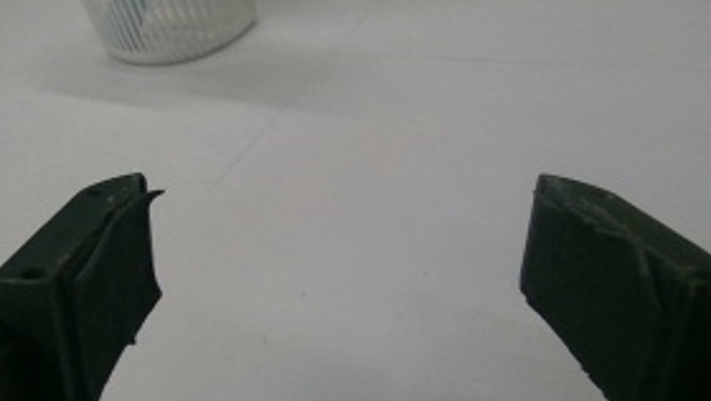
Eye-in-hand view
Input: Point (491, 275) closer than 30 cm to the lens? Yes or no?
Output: yes
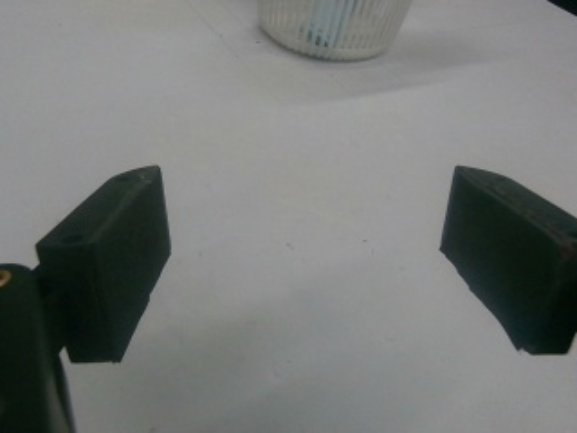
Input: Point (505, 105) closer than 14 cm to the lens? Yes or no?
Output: no
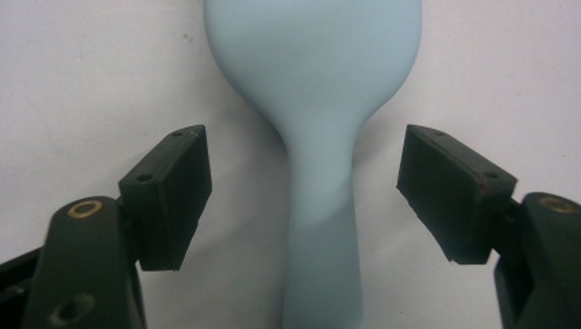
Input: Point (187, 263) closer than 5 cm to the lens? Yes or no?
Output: no
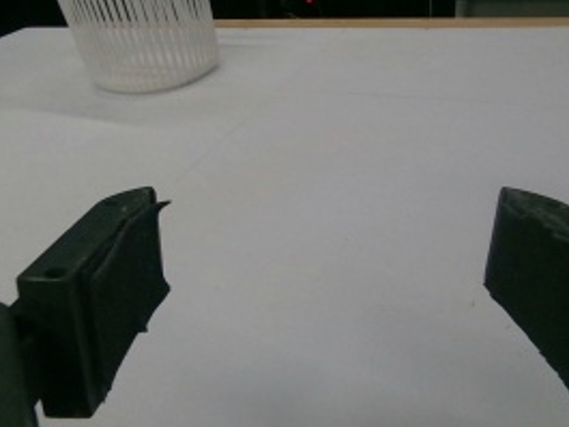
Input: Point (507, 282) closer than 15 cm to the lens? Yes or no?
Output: yes
